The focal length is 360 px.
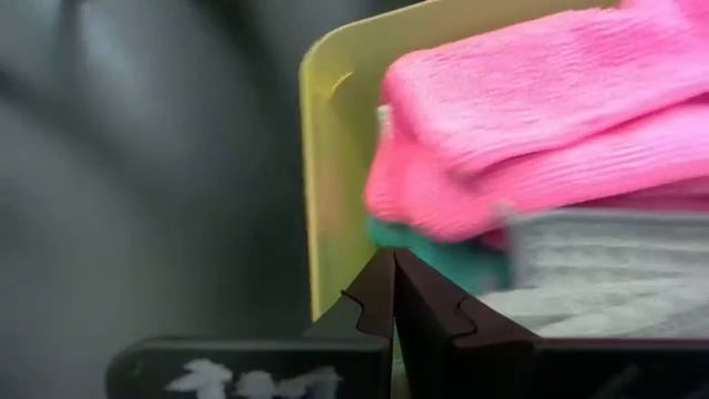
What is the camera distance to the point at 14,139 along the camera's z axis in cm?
27.7

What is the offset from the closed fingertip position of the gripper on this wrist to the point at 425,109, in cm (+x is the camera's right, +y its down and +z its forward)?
(1.3, -4.9, 1.0)

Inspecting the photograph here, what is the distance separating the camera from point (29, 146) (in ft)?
0.880

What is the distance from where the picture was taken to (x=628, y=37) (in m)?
0.110

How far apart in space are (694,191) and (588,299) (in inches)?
1.60

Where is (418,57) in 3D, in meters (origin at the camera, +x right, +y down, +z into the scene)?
(0.023, -0.053, 0.130)

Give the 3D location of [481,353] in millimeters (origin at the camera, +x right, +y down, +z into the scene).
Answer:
(17, 20, 47)

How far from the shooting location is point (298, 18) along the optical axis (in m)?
0.257

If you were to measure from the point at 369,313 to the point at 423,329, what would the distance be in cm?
1.3

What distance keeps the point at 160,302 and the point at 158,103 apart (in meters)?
0.145

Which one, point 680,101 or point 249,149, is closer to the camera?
point 680,101

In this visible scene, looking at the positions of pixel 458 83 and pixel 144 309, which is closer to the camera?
pixel 458 83

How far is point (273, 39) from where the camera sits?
25.3cm

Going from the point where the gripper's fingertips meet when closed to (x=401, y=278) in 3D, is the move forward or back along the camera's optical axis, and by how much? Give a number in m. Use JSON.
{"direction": "back", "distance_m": 0.024}

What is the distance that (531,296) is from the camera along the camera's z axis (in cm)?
10.6

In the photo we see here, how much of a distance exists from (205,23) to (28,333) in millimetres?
238

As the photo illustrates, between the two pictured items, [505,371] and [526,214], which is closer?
[505,371]

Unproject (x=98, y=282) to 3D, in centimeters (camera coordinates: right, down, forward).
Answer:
(-14.2, 4.4, 19.7)

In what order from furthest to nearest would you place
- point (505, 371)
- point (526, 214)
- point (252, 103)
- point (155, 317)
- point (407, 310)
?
point (252, 103) → point (155, 317) → point (526, 214) → point (407, 310) → point (505, 371)

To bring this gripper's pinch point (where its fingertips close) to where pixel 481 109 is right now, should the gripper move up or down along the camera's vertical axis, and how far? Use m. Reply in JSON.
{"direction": "up", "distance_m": 0.048}

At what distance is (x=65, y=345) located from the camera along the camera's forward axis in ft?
0.603

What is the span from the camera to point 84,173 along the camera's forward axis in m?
0.239

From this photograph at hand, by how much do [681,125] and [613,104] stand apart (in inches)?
0.69

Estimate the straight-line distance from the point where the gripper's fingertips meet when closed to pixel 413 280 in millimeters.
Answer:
29

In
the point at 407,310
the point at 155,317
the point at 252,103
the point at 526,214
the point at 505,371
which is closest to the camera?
the point at 505,371

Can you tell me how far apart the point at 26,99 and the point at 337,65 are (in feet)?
1.030

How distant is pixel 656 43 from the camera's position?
107 mm
